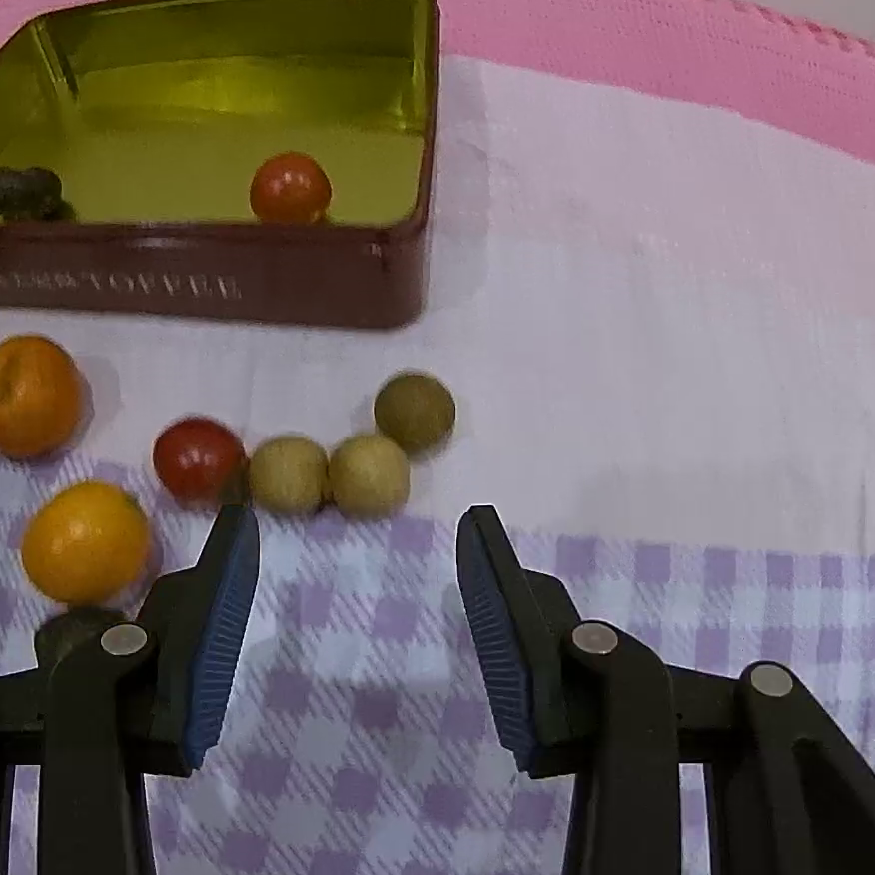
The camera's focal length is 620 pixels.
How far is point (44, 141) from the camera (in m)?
0.29
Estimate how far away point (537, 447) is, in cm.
19.1
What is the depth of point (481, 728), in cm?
14.9
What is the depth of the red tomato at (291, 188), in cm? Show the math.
Physical size ≈ 3.0 cm
Endpoints: (251, 188), (331, 188)
Size in the image = 331 − 251 = 80 px
Distance from the camera = focal length × physical size ÷ size in the image = 620 × 3.0 ÷ 80 = 23.2 cm
